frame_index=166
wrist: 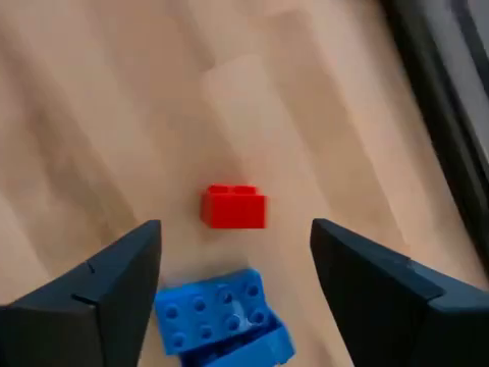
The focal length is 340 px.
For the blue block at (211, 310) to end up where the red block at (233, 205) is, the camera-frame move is 1 cm right, 6 cm up and 1 cm back.
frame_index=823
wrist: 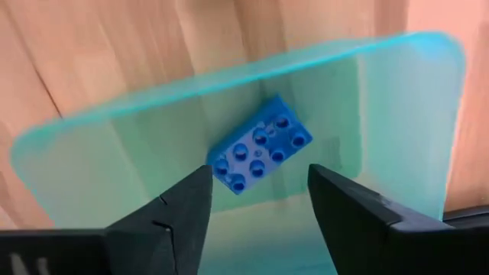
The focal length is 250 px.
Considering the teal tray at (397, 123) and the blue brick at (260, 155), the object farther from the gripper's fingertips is the teal tray.
